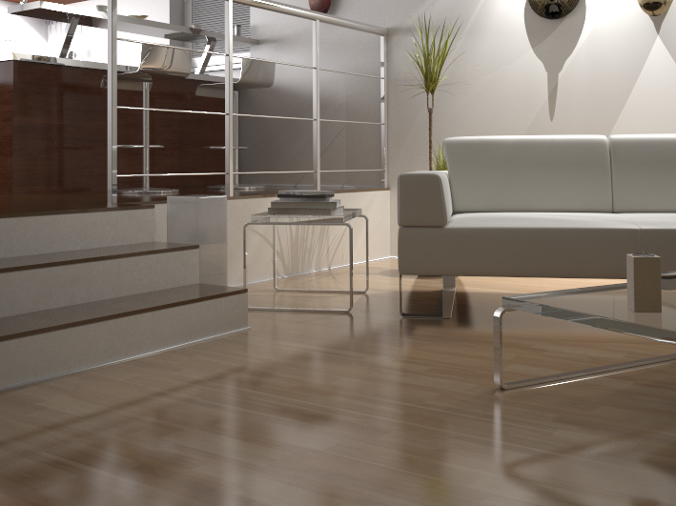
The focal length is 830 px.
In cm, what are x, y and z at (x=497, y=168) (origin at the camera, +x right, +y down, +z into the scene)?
(72, -38, 376)

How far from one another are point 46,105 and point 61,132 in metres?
0.19

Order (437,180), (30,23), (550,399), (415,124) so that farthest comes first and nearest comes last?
(30,23) → (415,124) → (437,180) → (550,399)

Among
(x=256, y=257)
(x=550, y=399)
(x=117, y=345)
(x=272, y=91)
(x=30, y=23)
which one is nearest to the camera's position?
(x=550, y=399)

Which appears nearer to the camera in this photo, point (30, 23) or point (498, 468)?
point (498, 468)

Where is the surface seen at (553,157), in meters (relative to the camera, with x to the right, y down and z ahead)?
(0.96, -0.43, 3.73)

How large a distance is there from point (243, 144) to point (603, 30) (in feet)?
8.88

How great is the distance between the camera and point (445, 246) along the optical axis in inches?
126

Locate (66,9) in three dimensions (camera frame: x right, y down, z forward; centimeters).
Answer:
(-154, -137, 455)

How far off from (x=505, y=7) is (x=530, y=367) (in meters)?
2.92

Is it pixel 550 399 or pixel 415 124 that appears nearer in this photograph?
pixel 550 399

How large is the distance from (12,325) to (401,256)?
1.44m

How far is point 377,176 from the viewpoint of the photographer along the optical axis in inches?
216

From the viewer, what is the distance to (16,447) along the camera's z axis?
1.89 m

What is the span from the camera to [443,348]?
2.86 metres

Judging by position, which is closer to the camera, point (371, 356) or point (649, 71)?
point (371, 356)

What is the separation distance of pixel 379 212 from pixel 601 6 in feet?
5.97

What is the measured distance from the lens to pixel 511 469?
69.9 inches

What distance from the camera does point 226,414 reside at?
213 centimetres

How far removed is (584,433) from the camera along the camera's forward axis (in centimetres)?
200

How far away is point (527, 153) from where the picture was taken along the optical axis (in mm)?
3755

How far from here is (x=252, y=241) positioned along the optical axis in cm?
433

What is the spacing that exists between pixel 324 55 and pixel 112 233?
2.82 metres
